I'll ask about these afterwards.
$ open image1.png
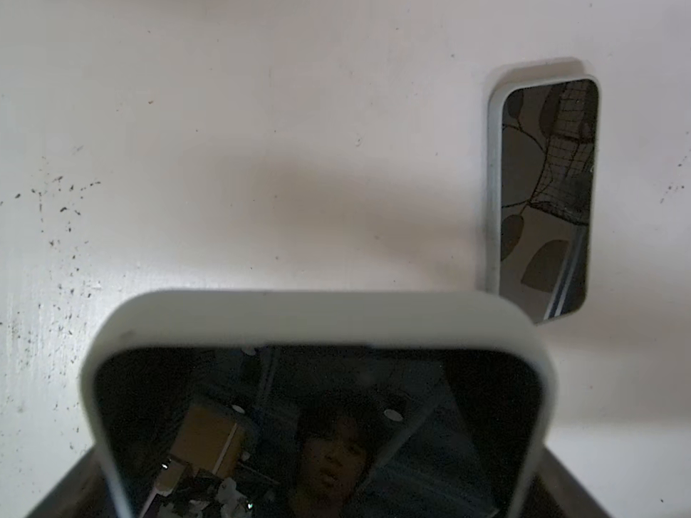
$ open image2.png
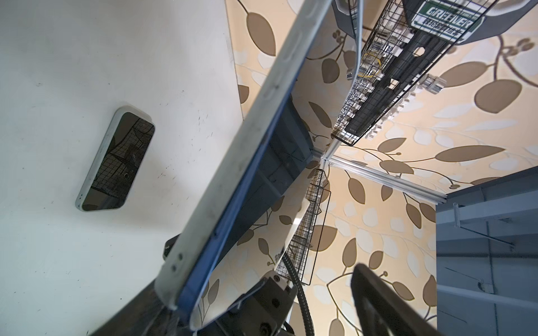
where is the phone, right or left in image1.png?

right

